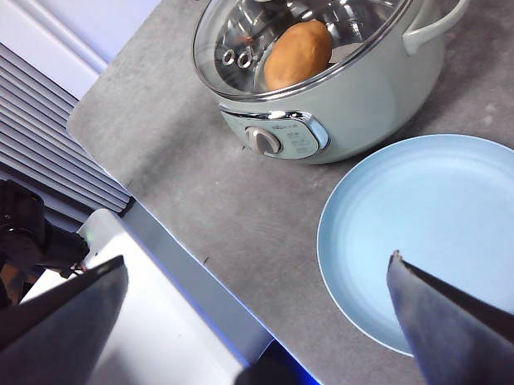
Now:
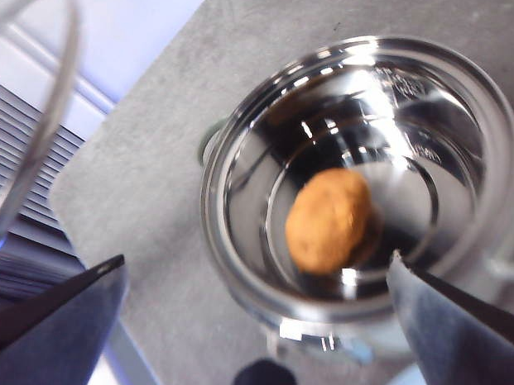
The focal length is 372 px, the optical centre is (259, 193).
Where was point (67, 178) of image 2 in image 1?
[82, 108]
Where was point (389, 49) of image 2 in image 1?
out of view
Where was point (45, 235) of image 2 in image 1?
[56, 202]
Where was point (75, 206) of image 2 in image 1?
[91, 126]
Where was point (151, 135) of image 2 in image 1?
[155, 62]
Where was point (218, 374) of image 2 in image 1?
[217, 214]
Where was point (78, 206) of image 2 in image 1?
[93, 126]
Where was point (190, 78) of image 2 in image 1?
[188, 13]
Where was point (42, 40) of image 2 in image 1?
[53, 13]
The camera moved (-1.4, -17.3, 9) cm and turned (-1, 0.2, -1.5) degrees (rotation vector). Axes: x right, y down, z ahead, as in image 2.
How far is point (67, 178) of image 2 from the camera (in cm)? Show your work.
In image 1: (82, 108)
Lens distortion: small
Without the rotation = (82, 108) rotated by (1, -0.2, 1.5) degrees = (82, 96)
Shift in y = 96 - 178 = -82 px
Pixels from centre = 96 - 193 = -97 px
Depth = (focal length * move down - pixels from centre * move ahead) / shift = (372 * (-17.3) - (-97) * 9) / (-82) = (-6435.6 - (-873)) / (-82) = -5562.6 / (-82) = 67.8 cm
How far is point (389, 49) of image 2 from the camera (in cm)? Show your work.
In image 1: out of view, so can't triangulate
Estimated depth ~ 28.8 cm
